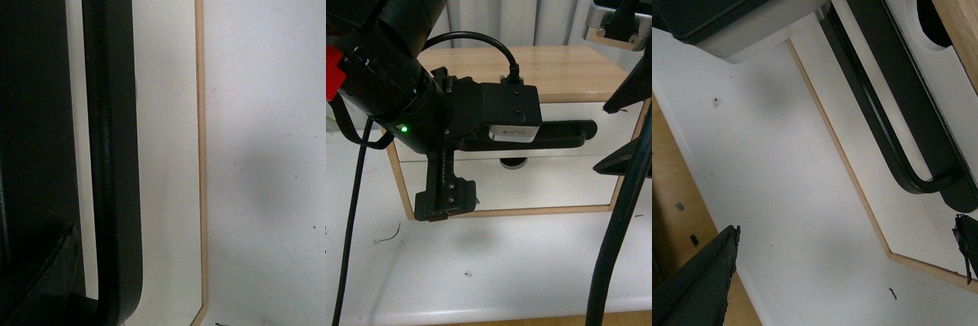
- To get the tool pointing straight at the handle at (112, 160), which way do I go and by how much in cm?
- Left 2.3 cm / up 2.7 cm.
